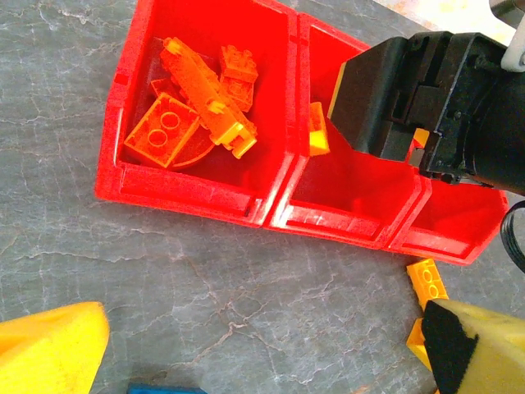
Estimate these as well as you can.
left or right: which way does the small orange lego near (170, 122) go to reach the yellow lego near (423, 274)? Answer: right
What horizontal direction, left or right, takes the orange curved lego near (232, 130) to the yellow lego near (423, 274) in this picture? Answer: right
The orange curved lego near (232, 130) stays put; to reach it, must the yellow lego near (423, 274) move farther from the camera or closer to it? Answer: closer
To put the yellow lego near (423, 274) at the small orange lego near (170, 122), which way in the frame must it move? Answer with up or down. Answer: up
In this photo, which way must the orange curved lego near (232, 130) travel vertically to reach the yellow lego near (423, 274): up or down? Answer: down
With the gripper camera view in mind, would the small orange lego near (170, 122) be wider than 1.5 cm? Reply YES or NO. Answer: YES
